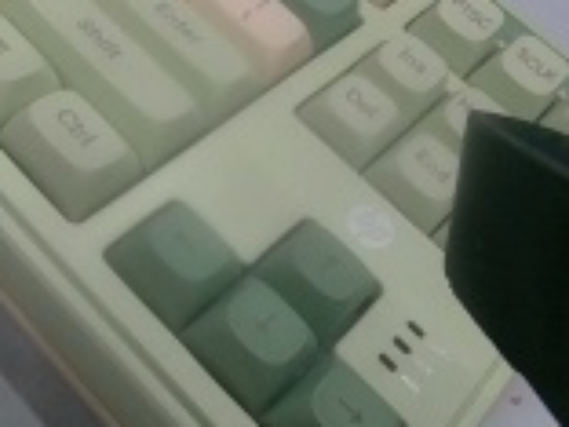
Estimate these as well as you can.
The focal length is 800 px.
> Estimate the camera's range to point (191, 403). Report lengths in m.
0.131 m.
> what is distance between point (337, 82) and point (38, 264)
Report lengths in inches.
3.1 in.
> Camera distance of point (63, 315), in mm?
133 mm.
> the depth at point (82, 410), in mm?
144 mm.
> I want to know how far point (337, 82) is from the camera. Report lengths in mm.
175 mm.
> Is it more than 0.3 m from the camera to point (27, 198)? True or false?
False.
